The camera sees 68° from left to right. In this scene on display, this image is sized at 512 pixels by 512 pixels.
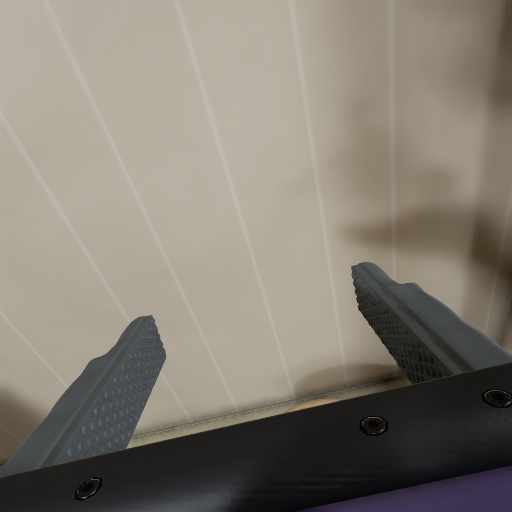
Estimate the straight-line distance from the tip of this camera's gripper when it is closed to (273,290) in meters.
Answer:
0.545

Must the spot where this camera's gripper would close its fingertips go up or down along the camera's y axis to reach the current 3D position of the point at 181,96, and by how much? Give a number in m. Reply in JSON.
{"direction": "up", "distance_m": 0.243}

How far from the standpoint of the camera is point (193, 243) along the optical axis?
0.646 metres

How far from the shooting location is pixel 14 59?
46.5 centimetres

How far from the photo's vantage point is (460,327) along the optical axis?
10.4 cm

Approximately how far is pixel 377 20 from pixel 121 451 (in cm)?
55.9

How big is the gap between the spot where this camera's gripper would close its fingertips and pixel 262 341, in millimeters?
643

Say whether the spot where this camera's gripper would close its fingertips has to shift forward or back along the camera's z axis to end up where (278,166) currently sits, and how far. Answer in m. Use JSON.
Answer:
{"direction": "forward", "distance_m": 0.397}

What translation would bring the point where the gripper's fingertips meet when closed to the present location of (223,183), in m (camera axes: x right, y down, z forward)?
(-0.051, -0.141, 0.404)

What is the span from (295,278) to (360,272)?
0.550 metres

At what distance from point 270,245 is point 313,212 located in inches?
3.74

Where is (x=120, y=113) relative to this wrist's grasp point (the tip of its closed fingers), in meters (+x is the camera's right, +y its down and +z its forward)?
(-0.185, -0.222, 0.330)

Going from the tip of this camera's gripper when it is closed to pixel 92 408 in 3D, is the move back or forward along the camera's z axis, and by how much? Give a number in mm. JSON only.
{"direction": "back", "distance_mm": 69}

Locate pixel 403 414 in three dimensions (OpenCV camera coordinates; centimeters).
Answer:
(2.5, 2.7, 6.4)

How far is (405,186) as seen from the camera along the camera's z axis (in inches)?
24.51

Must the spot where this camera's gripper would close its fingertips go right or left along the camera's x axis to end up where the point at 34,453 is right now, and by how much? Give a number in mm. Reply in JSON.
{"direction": "left", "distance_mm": 57}

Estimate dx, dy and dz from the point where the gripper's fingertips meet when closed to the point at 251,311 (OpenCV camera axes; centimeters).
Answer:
(-0.9, 8.4, 56.9)

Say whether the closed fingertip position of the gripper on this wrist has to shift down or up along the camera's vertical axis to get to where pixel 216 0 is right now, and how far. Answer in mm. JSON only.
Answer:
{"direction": "up", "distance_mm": 334}

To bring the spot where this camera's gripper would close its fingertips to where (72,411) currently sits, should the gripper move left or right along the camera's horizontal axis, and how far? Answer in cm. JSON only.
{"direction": "left", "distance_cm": 5.5}

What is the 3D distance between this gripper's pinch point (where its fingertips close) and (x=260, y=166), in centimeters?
42.7
